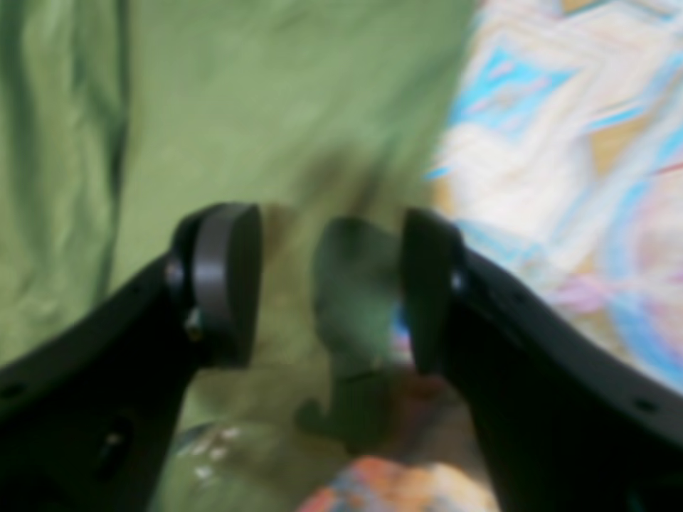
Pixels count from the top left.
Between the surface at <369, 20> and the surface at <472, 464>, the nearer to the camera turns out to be the surface at <472, 464>.
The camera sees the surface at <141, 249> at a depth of 0.20m.
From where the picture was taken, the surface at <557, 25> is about 0.13m away.
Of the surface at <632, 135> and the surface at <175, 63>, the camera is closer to the surface at <632, 135>.
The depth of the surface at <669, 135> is 0.11m.
